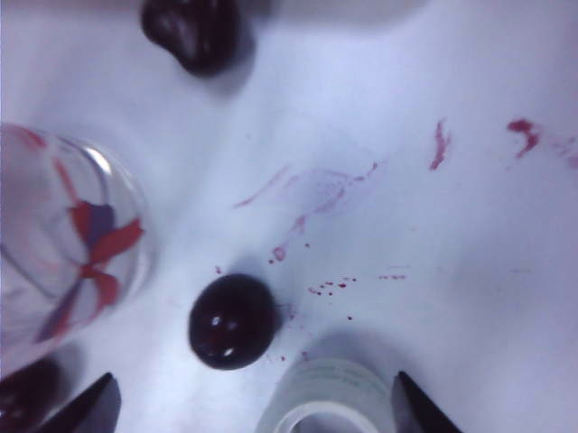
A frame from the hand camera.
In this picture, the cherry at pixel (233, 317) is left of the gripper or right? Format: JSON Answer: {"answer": "left"}
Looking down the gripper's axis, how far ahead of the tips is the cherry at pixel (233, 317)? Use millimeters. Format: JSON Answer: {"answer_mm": 27}
